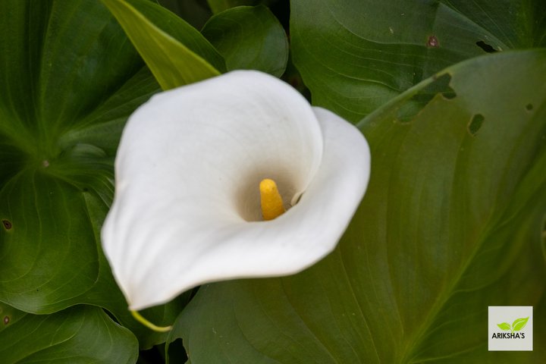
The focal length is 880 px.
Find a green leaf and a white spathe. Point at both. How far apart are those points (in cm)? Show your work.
Green leaf: pixel (249, 39), depth ≈ 57.2 cm
White spathe: pixel (220, 186), depth ≈ 40.5 cm
Offset across the image ≈ 9.6 cm
Depth offset = 57.2 - 40.5 = 16.7 cm
Straight-line distance = √(offset across the image² + depth offset²) = √(9.6² + 16.7²) = 19.3 cm
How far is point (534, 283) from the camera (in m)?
0.421
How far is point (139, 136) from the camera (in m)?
0.377
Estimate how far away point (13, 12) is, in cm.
52.9
